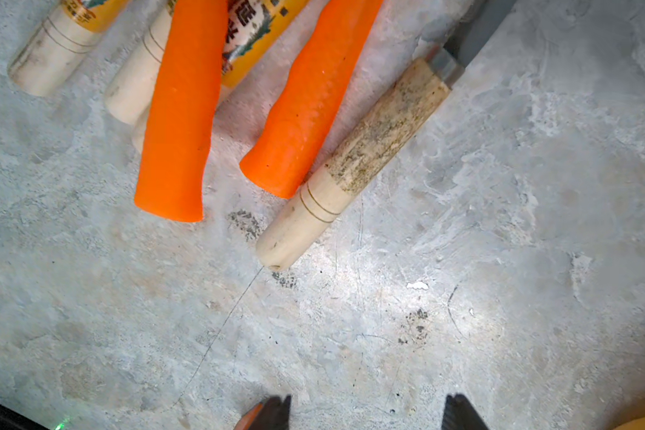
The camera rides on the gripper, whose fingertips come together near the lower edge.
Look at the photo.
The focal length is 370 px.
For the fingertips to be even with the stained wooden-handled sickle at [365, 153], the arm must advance 9.6 cm.
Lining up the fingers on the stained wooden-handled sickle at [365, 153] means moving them 0.2 cm right and 3.3 cm up.
